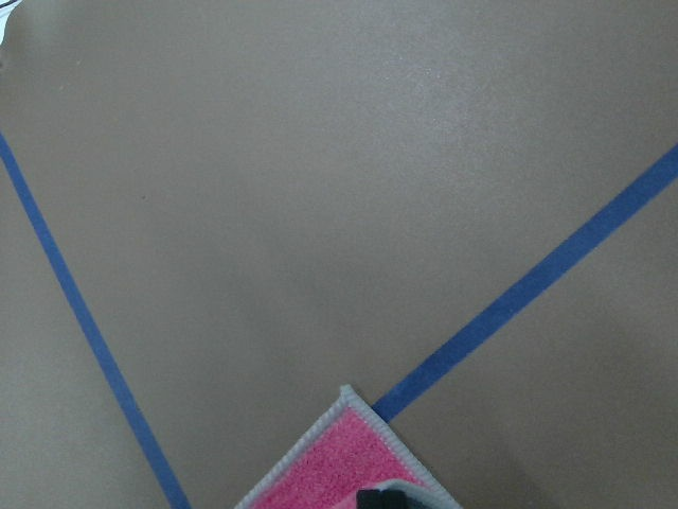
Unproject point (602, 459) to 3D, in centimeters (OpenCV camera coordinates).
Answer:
(10.2, 8.0, 18.9)

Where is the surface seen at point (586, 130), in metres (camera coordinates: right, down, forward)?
(0.110, -0.054, 0.217)

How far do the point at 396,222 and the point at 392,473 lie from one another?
0.115m

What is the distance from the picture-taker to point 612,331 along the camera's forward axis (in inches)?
7.76

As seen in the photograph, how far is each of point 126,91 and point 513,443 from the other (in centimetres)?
31.3

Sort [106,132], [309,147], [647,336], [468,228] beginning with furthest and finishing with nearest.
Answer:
1. [106,132]
2. [309,147]
3. [468,228]
4. [647,336]

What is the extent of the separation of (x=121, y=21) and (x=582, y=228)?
332 millimetres

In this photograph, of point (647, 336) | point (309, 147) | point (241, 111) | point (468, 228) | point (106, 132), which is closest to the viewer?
point (647, 336)

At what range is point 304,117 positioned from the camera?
0.273m

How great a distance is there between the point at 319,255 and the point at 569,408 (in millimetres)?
132

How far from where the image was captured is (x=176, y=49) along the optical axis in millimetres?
321

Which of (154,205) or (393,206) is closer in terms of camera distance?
(393,206)

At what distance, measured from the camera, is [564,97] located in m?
0.223

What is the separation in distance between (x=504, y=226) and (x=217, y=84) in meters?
0.193

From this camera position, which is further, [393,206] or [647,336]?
[393,206]

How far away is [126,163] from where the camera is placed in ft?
1.036

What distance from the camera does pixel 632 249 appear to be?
200 millimetres

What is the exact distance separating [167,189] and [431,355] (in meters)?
0.187

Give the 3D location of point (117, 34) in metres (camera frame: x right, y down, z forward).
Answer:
(-0.158, -0.155, 0.346)

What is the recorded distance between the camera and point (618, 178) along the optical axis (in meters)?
0.208

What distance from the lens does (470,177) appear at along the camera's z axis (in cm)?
23.1

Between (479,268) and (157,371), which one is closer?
(479,268)

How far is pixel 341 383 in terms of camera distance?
9.16 inches
